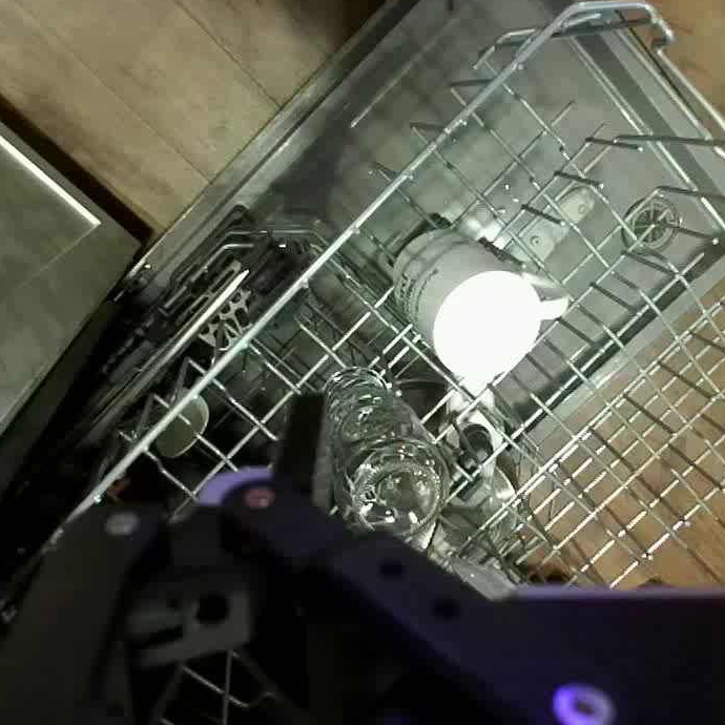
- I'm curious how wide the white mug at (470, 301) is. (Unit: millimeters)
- Probably around 75mm.
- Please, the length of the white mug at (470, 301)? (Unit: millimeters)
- Probably 124mm.
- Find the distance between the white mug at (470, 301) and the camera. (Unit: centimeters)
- Estimated at 51.7cm.
